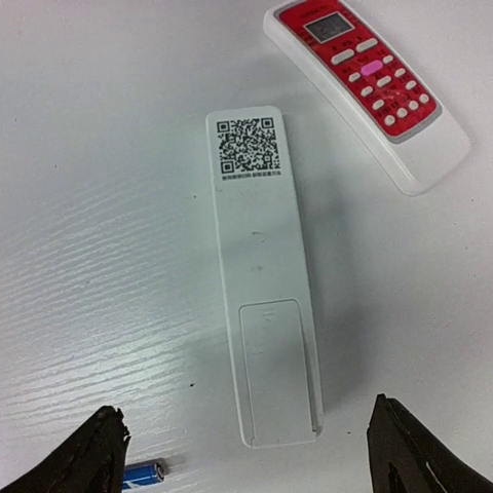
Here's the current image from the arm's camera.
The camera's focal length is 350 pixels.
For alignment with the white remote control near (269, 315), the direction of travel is right.
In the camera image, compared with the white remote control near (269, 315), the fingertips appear lower.
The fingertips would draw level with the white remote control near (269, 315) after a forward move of 2.0 in.
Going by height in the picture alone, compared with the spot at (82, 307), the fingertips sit lower.
